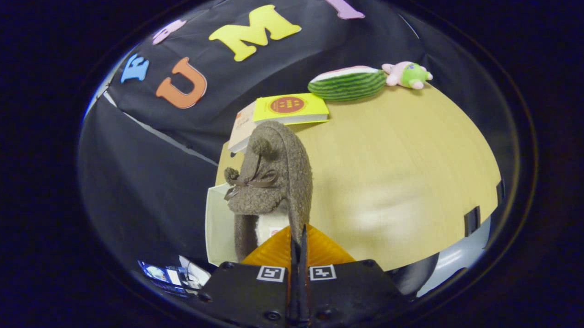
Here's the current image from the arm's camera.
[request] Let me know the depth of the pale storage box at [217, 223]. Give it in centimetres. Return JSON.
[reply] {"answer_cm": 38.7}
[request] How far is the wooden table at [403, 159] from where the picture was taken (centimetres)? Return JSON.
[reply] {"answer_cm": 31.3}
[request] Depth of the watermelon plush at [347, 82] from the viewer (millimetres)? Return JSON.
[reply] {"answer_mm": 395}
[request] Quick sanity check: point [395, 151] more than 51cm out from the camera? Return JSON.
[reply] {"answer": false}
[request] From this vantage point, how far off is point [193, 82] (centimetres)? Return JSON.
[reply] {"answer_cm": 55.1}
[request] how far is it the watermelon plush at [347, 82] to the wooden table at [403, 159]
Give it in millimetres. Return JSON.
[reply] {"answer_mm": 316}
